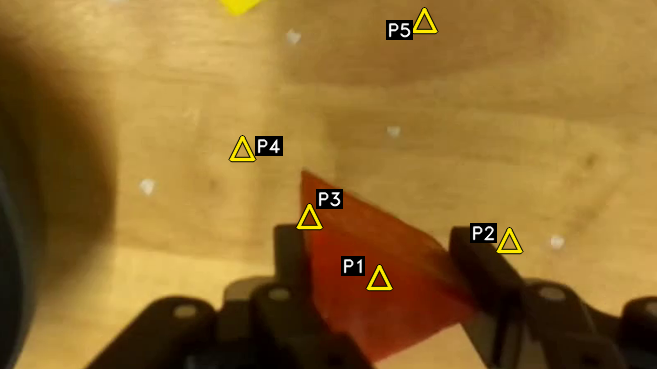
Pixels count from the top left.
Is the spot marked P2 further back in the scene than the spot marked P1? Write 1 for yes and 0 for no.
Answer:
1
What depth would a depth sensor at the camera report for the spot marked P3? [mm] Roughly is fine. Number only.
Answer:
151
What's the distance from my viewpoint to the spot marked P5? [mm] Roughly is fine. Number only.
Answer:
222
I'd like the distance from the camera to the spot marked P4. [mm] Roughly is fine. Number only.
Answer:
238
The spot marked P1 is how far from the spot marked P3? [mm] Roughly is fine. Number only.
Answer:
23
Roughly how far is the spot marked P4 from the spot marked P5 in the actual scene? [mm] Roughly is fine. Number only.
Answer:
82
